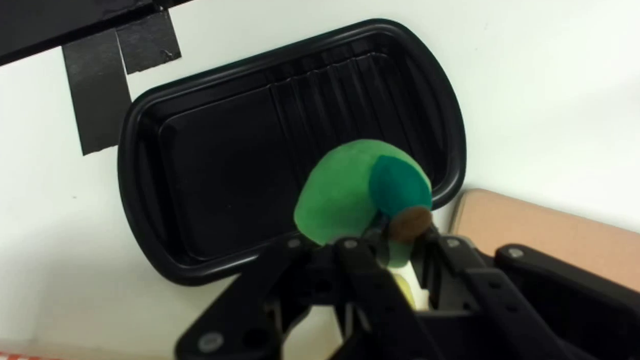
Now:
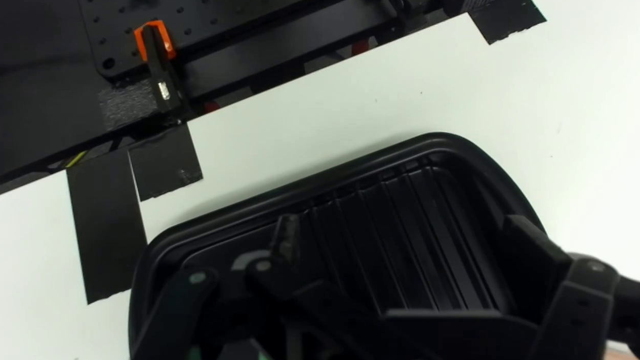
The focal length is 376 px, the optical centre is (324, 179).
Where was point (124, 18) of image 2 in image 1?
out of view
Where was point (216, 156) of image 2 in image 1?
[193, 38]
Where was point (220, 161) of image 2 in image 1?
[197, 43]
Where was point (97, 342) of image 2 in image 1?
[90, 185]
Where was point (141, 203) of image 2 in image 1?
[127, 75]
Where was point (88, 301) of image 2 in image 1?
[84, 153]
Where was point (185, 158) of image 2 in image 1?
[166, 39]
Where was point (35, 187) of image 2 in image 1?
[34, 59]
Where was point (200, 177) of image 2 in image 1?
[179, 56]
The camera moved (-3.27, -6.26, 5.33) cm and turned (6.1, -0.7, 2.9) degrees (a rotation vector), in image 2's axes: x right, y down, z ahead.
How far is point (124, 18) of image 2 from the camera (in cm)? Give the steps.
In image 1: out of view, so can't triangulate
Estimated depth ~ 35.0 cm
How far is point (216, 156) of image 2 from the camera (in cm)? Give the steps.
In image 1: (193, 38)
Lens distortion: small
With the camera's turn undone = (193, 38) rotated by (-6.1, 0.7, -2.9) degrees = (197, 89)
Disparity in y = 89 - 156 = -67 px
Pixels from centre = 89 - 179 = -90 px
Depth = (focal length * move down - pixels from centre * move ahead) / disparity = (376 * (-6.26) - (-90) * 5.33) / (-67) = (-2353.76 - (-479.7)) / (-67) = -1874.06 / (-67) = 28.0 cm
